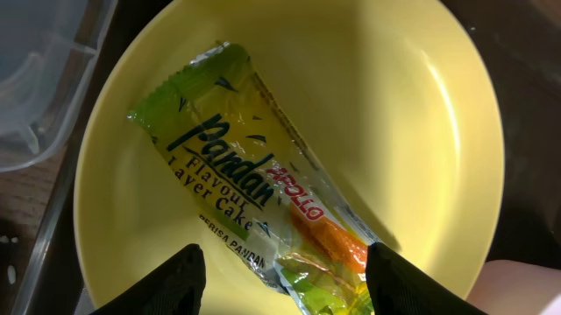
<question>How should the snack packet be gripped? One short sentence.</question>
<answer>Grip it gently across its sides so the soft cake inside isn't crushed.</answer>
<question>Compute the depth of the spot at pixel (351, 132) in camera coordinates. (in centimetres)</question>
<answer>I'd say 13.5 cm.</answer>
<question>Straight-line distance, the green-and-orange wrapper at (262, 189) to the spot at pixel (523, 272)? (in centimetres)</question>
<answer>About 15.3 cm apart.</answer>
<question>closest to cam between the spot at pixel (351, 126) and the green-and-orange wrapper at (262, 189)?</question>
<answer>It's the green-and-orange wrapper at (262, 189).</answer>
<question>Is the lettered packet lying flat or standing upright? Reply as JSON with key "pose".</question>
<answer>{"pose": "lying flat"}</answer>
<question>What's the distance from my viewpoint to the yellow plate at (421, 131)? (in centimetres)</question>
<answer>About 14.4 cm.</answer>
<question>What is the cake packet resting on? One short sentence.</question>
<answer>It is resting on a round, pale yellow plate or dish.</answer>
